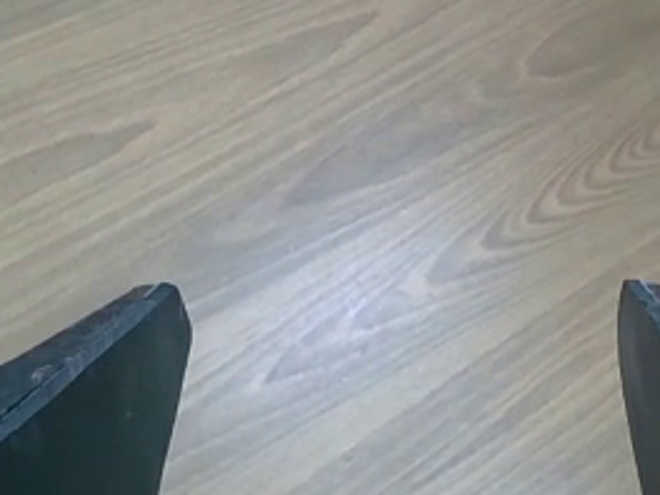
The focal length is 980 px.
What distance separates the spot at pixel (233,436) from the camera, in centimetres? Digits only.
42.1
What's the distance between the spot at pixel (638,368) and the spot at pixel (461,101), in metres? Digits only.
0.383
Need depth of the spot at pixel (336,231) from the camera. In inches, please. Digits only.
18.2
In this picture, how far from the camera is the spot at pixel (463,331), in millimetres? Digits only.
460
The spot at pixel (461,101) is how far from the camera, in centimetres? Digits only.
50.4
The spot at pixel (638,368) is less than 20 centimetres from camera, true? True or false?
true
